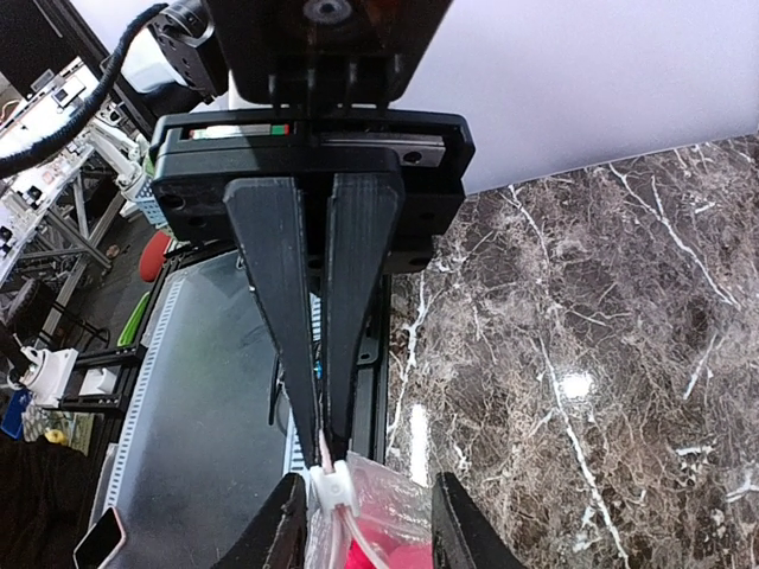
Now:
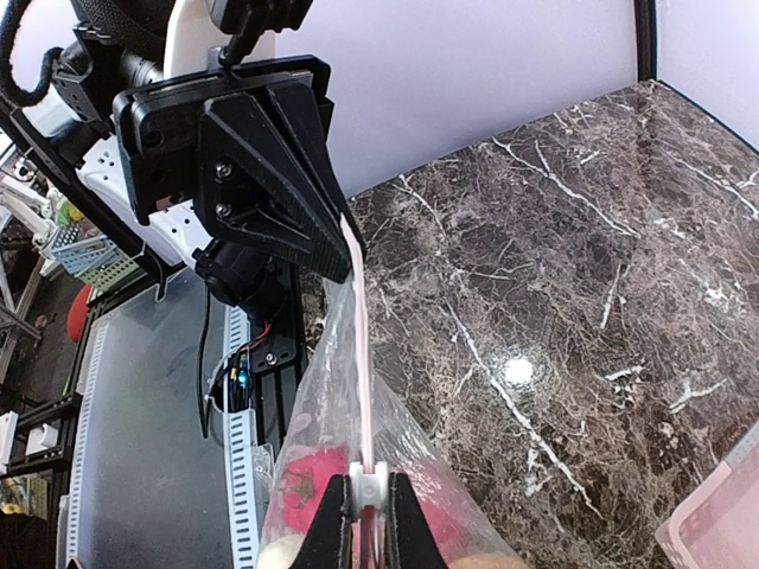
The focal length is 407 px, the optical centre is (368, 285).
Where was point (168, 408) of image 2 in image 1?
[235, 382]
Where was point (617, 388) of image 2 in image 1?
[684, 464]
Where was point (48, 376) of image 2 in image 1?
[111, 305]
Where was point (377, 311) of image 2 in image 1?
[468, 330]
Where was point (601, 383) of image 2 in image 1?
[671, 456]
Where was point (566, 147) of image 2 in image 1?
[682, 191]
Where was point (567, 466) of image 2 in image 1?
[618, 531]
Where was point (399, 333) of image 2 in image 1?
[486, 359]
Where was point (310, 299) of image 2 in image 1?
[399, 301]
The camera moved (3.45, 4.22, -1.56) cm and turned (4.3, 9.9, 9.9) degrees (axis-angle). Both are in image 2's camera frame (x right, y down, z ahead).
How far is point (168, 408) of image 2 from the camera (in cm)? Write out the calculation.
In image 1: (235, 382)
Lens distortion: too large to triangulate
Estimated depth: about 52.3 cm
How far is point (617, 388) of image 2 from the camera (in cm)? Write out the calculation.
In image 1: (684, 464)
Lens distortion: too large to triangulate
Estimated depth: about 32.5 cm
